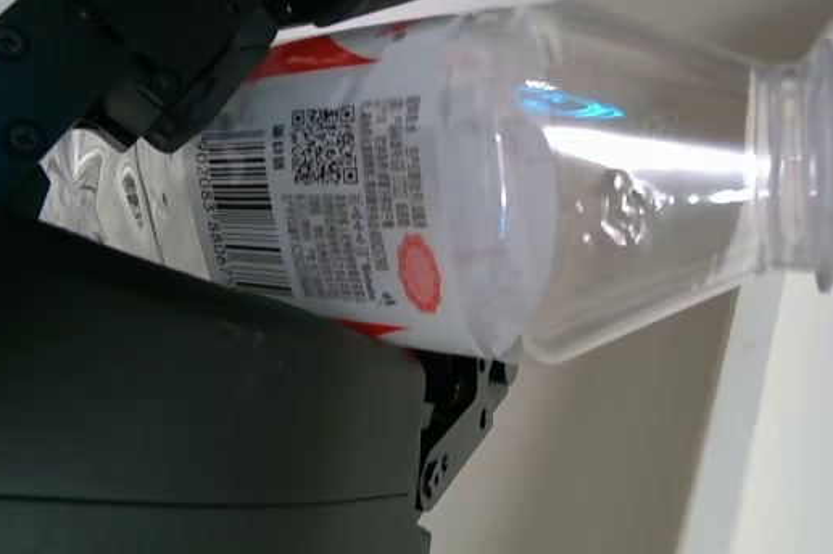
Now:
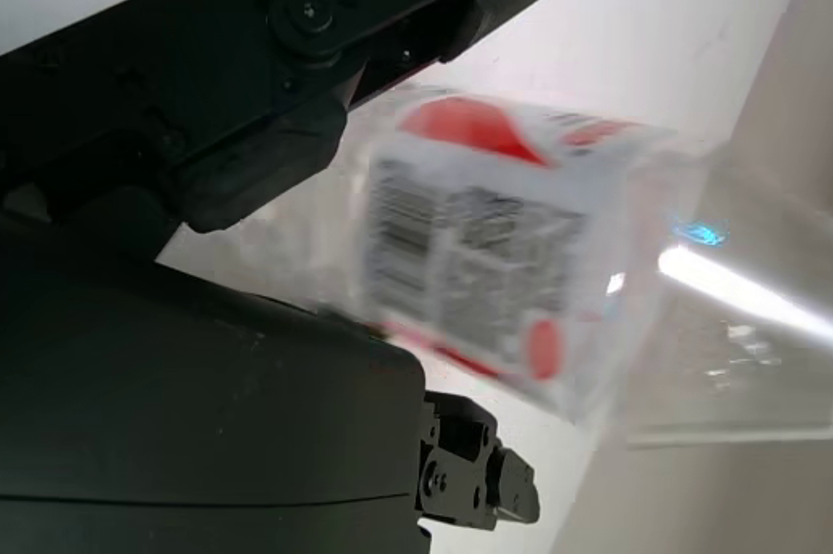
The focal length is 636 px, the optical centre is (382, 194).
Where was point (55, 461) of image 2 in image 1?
on the gripper
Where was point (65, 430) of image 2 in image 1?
on the gripper
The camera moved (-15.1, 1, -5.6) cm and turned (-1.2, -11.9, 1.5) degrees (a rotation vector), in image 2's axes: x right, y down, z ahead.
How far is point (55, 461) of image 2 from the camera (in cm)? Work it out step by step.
In image 1: it moves with the camera, so can't triangulate
Depth ~ 5.2 cm
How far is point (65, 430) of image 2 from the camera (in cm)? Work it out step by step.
In image 1: it moves with the camera, so can't triangulate
Depth ~ 5.3 cm
